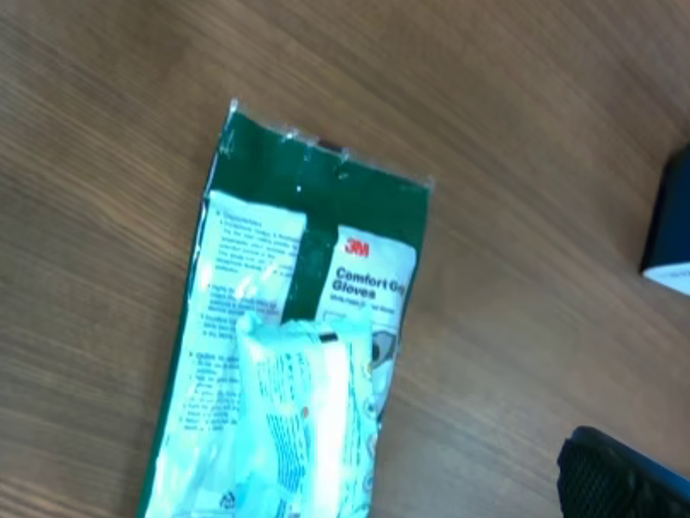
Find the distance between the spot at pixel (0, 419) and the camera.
228 millimetres
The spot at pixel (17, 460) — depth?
232 millimetres
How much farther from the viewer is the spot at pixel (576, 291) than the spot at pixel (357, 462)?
141 millimetres
